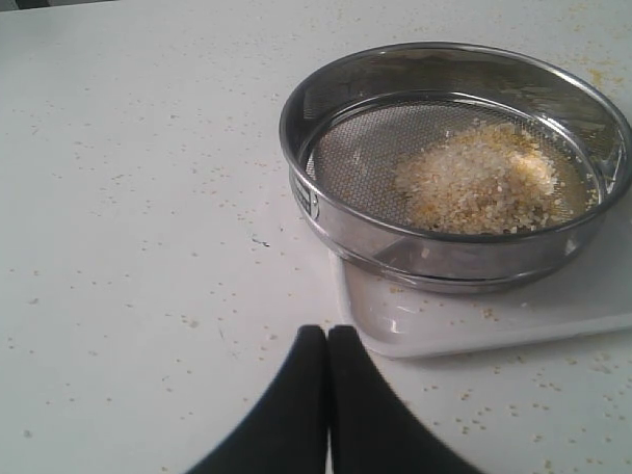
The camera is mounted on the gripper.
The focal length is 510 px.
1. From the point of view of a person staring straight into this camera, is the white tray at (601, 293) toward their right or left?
left
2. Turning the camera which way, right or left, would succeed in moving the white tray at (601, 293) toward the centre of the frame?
right
